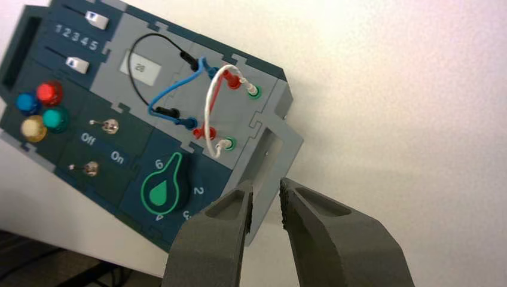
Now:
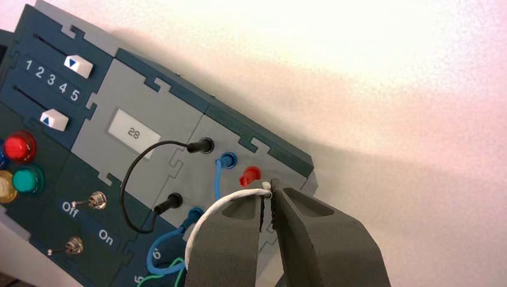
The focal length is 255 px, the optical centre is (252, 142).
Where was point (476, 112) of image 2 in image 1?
[425, 36]
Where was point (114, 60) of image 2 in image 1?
[124, 14]
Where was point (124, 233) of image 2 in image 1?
[132, 151]
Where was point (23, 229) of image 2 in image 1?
[49, 163]
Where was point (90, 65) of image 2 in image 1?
[106, 19]
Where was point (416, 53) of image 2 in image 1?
out of view
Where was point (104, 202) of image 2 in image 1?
[116, 127]
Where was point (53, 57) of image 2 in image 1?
[77, 19]
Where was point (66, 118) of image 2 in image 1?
[87, 63]
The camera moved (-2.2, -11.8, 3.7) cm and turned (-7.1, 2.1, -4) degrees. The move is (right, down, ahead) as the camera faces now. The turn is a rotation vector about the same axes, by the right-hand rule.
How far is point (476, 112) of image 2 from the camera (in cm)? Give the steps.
In image 1: (425, 36)
Lens distortion: small
With the camera's turn undone = (425, 36) rotated by (7.1, -2.1, 4) degrees = (429, 13)
Disparity in y = 13 - 112 = -99 px
Pixels from centre = 13 - 142 = -129 px
Depth = (focal length × move down - pixels from centre × move ahead) / disparity = (255 × (-11.8) - (-129) × 3.7) / (-99) = (-3009 - (-477.3)) / (-99) = -2531.7 / (-99) = 25.6 cm
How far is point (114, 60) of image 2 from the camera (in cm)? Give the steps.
In image 1: (124, 14)
Lens distortion: small
With the camera's turn undone = (124, 14) rotated by (7.1, -2.1, 4) degrees = (113, -42)
Disparity in y = -42 - 60 = -102 px
Pixels from centre = -42 - 142 = -184 px
Depth = (focal length × move down - pixels from centre × move ahead) / disparity = (255 × (-11.8) - (-184) × 3.7) / (-102) = (-3009 - (-680.8)) / (-102) = -2328.2 / (-102) = 22.8 cm
